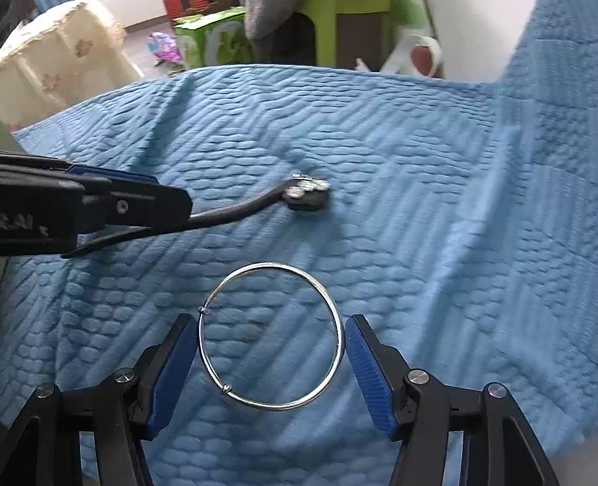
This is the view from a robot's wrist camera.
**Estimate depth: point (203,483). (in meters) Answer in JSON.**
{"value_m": 0.097}

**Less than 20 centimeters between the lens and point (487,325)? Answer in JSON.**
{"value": true}

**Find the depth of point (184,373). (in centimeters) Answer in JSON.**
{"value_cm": 9.3}

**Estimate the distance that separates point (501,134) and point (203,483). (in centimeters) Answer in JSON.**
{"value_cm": 34.6}

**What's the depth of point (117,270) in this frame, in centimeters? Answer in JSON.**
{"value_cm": 14.8}

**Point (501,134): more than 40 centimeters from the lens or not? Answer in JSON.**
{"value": false}

